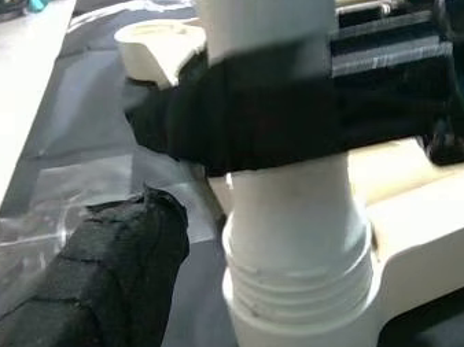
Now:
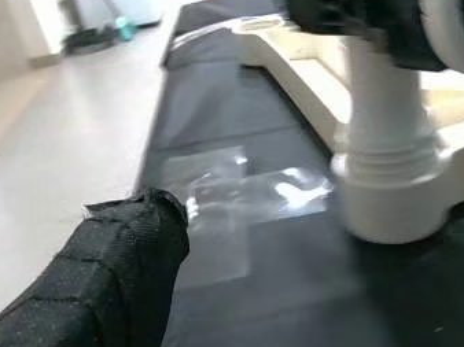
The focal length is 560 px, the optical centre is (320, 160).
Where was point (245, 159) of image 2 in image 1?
[131, 172]
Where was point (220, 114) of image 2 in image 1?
[110, 114]
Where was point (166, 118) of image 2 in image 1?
[48, 118]
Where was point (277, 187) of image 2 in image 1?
hidden
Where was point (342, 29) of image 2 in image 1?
moved
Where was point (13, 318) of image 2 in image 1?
on the gripper
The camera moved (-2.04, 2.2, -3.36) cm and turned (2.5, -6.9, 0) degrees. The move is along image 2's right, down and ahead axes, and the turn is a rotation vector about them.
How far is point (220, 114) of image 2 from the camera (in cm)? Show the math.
Match in image 1: (110, 114)
Lens distortion: small
With the camera's turn undone = (110, 114) rotated by (-2.5, 6.9, 0) degrees = (184, 140)
Disparity in x = 184 − 220 = -36 px
Pixels from centre = 184 − 320 = -136 px
Depth = (focal length × move right − pixels from centre × move ahead) / disparity = (560 × (-2.04) − (-136) × (-3.36)) / (-36) = (-1142.4 − 456.96) / (-36) = -1599.36 / (-36) = 44.4 cm
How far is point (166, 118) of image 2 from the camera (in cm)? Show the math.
Match in image 1: (48, 118)
Lens distortion: small
With the camera's turn undone = (48, 118) rotated by (-2.5, 6.9, 0) degrees = (128, 144)
Disparity in x = 128 − 166 = -38 px
Pixels from centre = 128 − 320 = -192 px
Depth = (focal length × move right − pixels from centre × move ahead) / disparity = (560 × (-2.04) − (-192) × (-3.36)) / (-38) = (-1142.4 − 645.12) / (-38) = -1787.52 / (-38) = 47.0 cm
